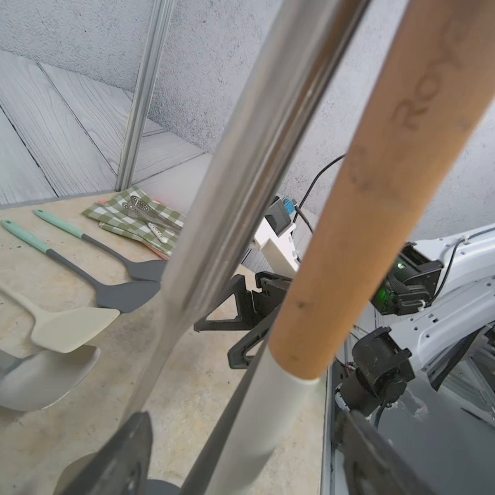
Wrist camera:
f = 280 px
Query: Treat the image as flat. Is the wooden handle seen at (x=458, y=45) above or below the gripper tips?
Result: Above.
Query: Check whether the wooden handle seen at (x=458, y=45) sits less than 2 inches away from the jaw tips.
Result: No.
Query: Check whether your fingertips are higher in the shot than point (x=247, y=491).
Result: Yes.
